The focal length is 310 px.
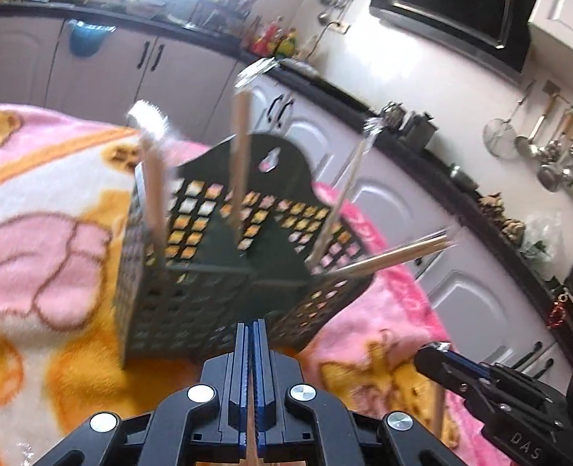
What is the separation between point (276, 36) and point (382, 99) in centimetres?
69.9

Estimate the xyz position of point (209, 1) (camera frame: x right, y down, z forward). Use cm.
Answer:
(-38.2, -135.4, 138.0)

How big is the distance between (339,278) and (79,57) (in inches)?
50.31

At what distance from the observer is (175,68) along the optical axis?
1.166 metres

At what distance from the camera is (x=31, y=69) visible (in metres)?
0.755

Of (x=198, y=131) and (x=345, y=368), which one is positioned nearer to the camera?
(x=345, y=368)

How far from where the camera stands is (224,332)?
207 millimetres

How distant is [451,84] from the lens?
1149 millimetres

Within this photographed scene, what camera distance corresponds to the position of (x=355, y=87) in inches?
59.65

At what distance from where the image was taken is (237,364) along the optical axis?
91 mm

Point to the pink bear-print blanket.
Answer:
[13,225]

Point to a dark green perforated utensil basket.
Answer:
(191,301)

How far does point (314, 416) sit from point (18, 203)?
33.3cm

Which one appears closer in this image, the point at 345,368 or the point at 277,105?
the point at 345,368

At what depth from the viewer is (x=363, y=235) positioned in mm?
599

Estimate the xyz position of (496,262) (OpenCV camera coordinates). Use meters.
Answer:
(0.513, 0.057, 0.622)

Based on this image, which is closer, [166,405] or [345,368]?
[166,405]

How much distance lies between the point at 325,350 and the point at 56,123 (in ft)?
1.684

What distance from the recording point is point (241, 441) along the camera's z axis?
0.204 feet
